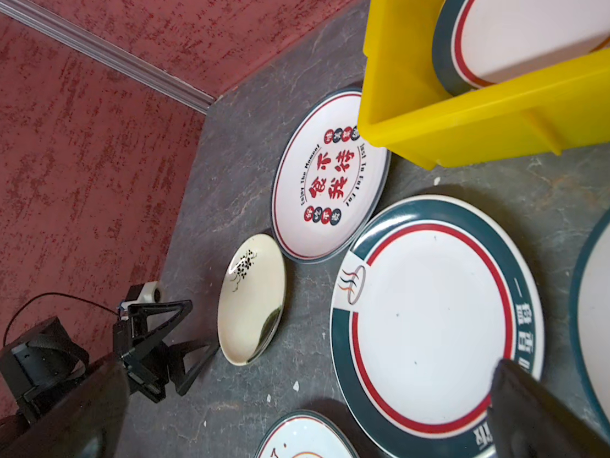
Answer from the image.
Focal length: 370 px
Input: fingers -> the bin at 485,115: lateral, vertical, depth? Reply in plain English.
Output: The move that takes the tool tip to the bin at 485,115, in its own frame, is 0.108 metres to the right, 0.020 metres up and 0.140 metres forward.
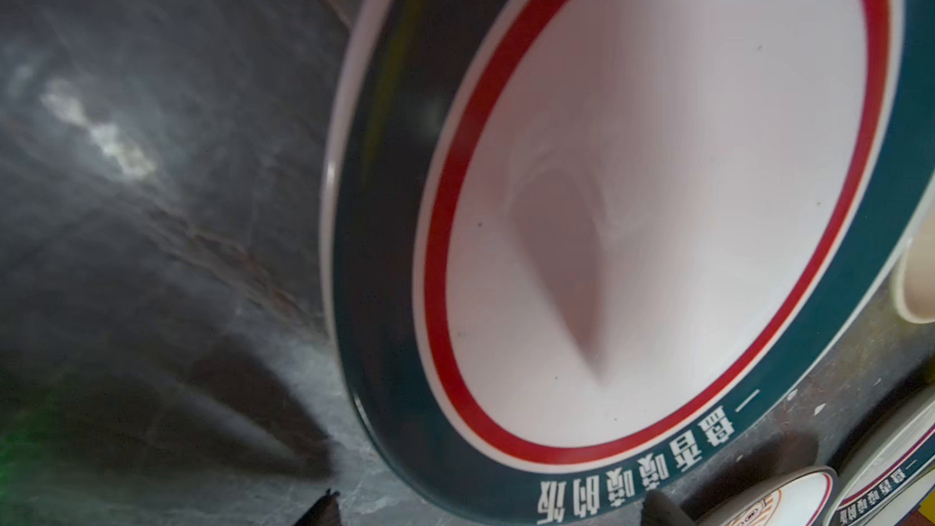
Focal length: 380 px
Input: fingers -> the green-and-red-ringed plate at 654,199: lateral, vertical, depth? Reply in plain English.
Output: The move that takes the tool tip to the green-and-red-ringed plate at 654,199, in its own frame, is 0.041 metres to the right, 0.067 metres up and 0.031 metres forward.
